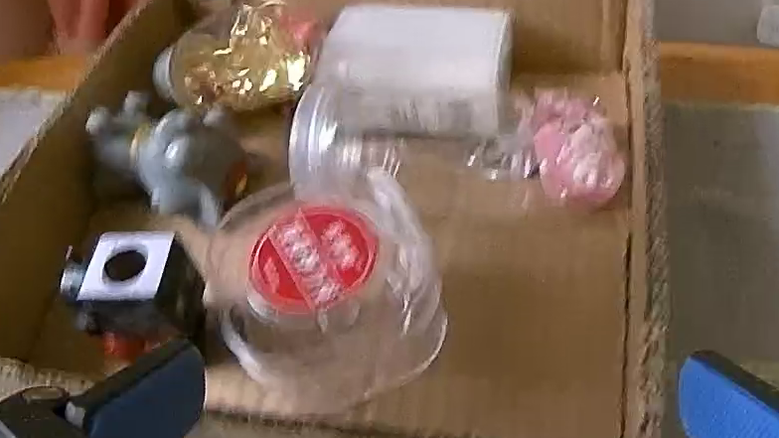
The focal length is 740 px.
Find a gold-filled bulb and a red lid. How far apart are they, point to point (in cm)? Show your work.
Gold-filled bulb: pixel (240, 59), depth ≈ 32.9 cm
Red lid: pixel (323, 282), depth ≈ 23.7 cm
Offset in the image plane ≈ 10.4 cm
Depth offset = 32.9 - 23.7 = 9.2 cm
Straight-line distance = √(offset in the image plane² + depth offset²) = √(10.4² + 9.2²) = 13.9 cm
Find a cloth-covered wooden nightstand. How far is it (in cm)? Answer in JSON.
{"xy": [757, 172], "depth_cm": 33.2}
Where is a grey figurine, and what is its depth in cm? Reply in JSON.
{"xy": [174, 149], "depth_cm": 29.2}
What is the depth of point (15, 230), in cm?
26.9
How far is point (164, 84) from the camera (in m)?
0.321
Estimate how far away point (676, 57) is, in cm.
40.2
